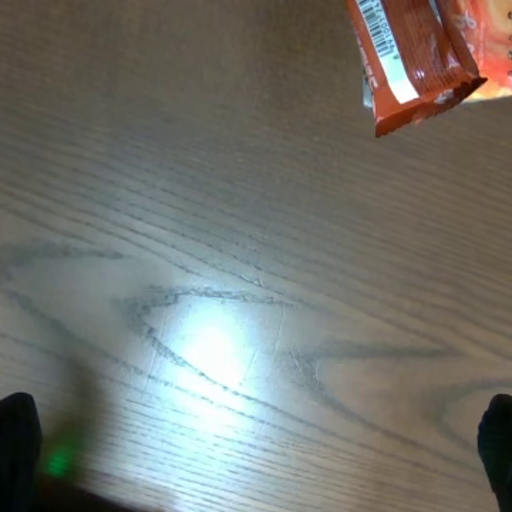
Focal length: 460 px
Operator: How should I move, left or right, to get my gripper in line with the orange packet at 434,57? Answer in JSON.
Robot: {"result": "right"}
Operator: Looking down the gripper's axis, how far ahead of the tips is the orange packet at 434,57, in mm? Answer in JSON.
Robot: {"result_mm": 146}
